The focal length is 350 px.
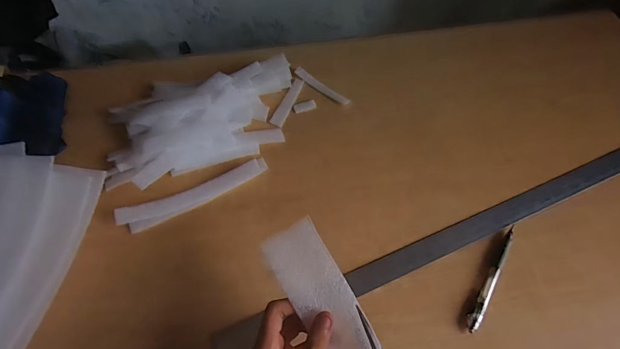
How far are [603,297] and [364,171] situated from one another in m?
0.312

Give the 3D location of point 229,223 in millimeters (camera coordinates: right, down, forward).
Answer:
(-107, 66, 463)

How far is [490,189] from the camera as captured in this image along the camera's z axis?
1.538 feet

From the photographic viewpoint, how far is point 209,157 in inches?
19.74

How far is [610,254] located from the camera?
1.372 ft

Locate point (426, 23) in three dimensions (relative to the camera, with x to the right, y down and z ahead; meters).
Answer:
(0.435, -0.566, 1.303)

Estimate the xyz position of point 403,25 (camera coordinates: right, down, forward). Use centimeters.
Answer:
(35.1, -56.3, 131.1)

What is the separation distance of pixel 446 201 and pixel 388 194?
0.075 m

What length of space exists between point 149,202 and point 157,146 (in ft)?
0.253

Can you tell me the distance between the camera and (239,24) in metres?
1.245

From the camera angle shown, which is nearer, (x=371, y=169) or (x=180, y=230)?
(x=180, y=230)

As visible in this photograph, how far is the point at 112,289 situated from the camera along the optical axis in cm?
40.8

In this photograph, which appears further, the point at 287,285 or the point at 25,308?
the point at 25,308

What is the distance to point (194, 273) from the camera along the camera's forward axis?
431 millimetres

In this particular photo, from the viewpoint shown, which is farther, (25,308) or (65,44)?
(65,44)

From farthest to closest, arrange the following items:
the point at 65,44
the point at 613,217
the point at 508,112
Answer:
the point at 65,44, the point at 508,112, the point at 613,217

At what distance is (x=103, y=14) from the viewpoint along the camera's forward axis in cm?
111.9

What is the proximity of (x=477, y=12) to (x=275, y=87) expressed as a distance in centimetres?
105.4

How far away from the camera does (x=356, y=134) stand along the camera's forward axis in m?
0.534

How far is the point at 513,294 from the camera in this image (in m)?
0.398

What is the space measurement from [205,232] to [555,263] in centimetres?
43.2

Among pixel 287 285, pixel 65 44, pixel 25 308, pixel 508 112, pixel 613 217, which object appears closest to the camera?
pixel 287 285

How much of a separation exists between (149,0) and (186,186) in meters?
0.913
